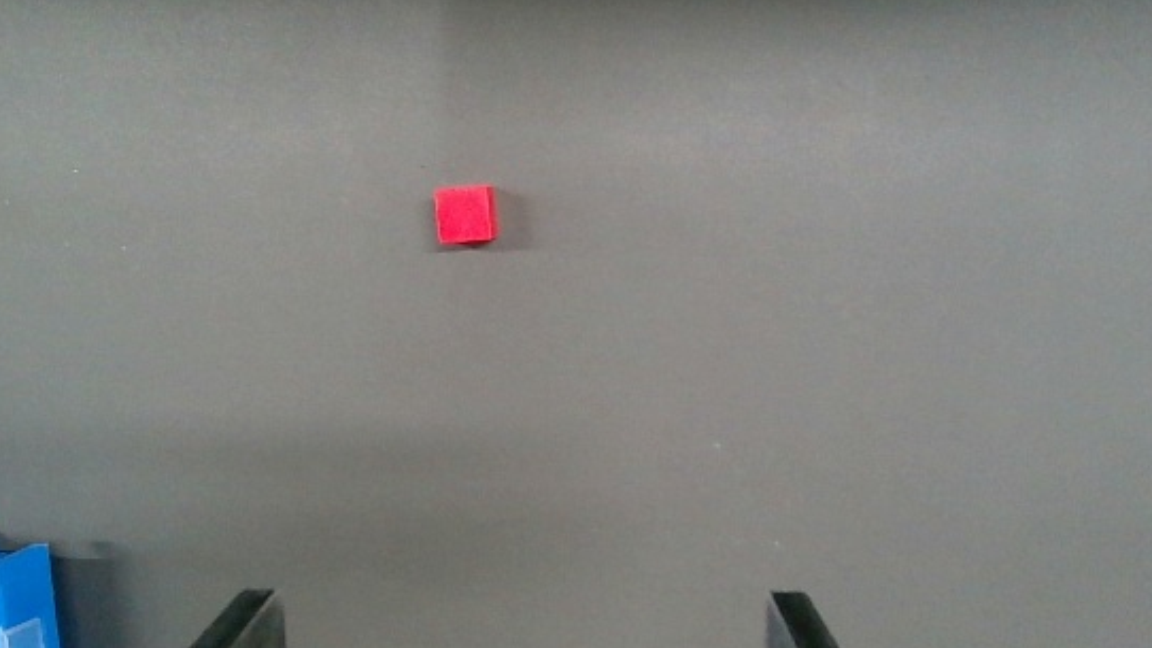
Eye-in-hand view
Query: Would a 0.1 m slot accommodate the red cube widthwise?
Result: yep
